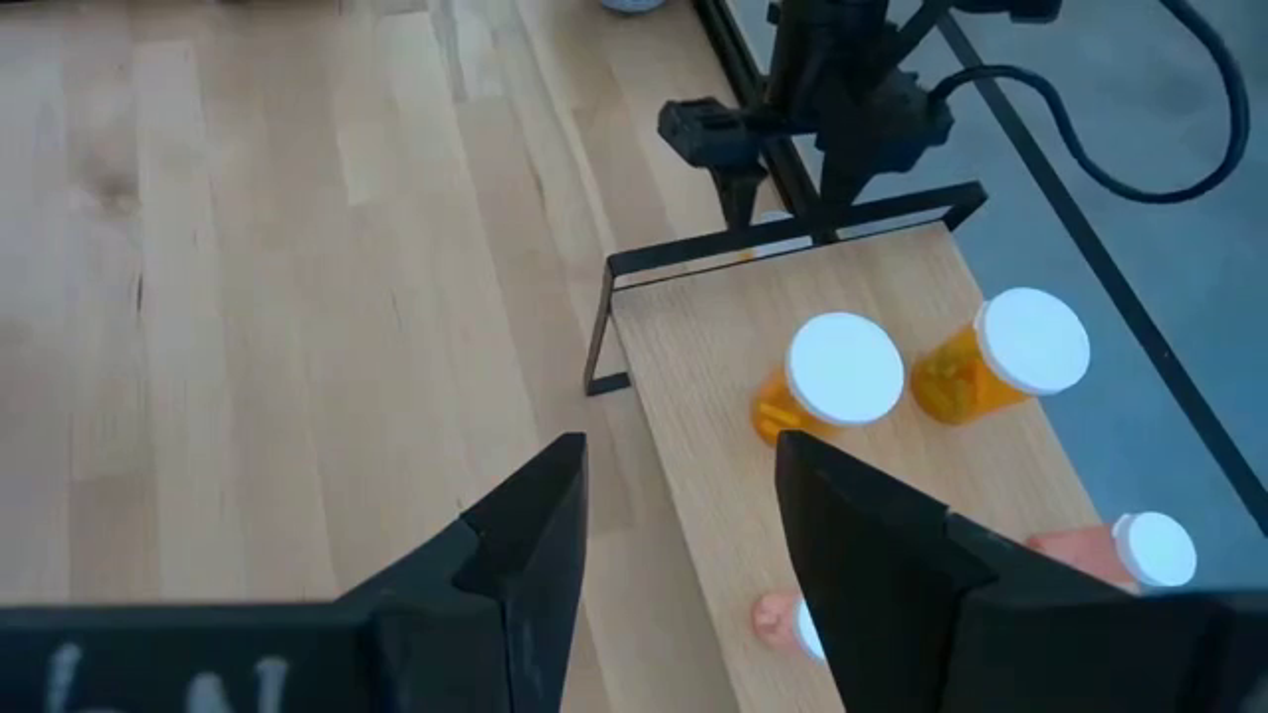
Width-wise, the white cap seen at (843, 363) comes in at 4cm.
